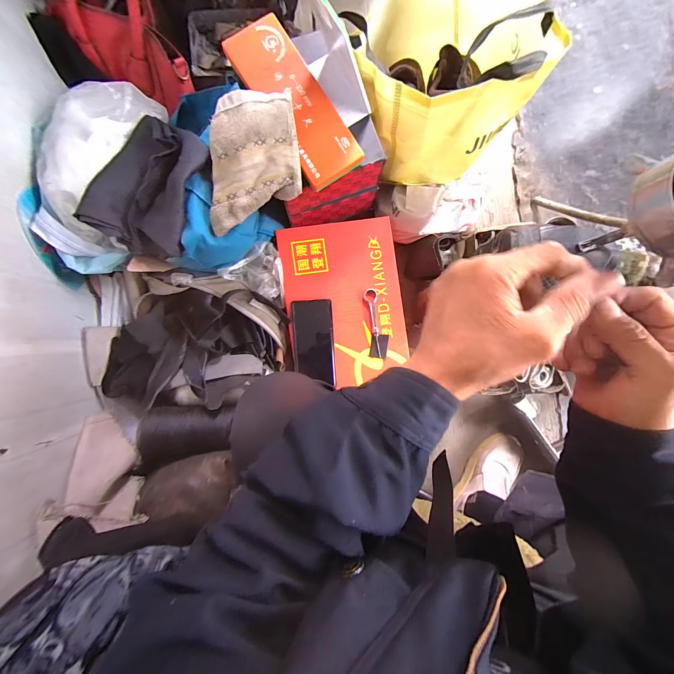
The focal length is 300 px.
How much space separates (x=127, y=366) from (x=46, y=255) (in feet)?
0.658

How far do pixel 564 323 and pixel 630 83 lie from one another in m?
0.955

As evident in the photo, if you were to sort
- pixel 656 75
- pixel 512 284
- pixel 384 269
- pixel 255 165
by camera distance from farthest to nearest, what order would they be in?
pixel 656 75, pixel 384 269, pixel 255 165, pixel 512 284

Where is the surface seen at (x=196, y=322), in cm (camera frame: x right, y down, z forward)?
(-24.5, -2.5, 51.7)

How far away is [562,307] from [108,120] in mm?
613

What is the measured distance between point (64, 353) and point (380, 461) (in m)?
0.534

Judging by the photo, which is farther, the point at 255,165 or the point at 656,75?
the point at 656,75

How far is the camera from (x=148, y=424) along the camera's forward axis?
0.452m

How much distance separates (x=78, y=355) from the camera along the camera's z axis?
0.506m

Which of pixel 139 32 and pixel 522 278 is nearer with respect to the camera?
pixel 522 278

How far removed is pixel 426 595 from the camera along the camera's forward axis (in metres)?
0.202

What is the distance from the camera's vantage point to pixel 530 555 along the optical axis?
43.8 cm

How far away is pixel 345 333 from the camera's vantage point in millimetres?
540

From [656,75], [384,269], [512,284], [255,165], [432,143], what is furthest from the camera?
[656,75]

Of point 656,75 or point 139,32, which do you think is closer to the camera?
point 139,32

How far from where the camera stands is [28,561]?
1.104 ft

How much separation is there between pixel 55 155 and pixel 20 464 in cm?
41.4

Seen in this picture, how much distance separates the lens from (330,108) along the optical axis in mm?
414

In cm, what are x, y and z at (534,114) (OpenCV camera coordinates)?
(46.6, -52.3, 69.0)

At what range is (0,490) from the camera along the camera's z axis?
34.1cm

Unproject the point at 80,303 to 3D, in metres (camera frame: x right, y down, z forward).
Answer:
(-0.442, -0.058, 0.514)

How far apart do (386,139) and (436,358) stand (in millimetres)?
441

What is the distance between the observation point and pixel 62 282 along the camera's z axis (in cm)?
47.6
